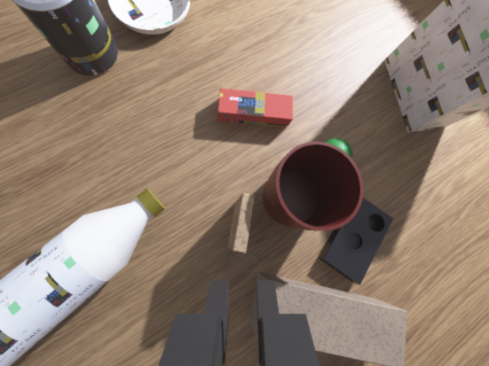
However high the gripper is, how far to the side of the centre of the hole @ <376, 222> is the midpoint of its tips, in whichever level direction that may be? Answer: 7.3 inches
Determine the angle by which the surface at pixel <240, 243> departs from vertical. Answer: 89 degrees
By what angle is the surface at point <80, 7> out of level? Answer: 90 degrees
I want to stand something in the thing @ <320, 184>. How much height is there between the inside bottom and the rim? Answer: 3.8 inches
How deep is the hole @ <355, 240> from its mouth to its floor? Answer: 0.2 inches
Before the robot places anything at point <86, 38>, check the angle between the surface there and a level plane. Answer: 90 degrees
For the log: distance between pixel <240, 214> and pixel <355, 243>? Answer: 6.4 inches
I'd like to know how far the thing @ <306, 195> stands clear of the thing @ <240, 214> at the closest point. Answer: 0.7 inches
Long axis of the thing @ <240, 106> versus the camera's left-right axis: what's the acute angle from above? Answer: 3 degrees
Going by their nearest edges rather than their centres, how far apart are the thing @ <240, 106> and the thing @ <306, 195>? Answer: 2.2 inches
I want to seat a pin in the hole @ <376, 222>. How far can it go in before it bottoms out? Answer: 0.6 inches
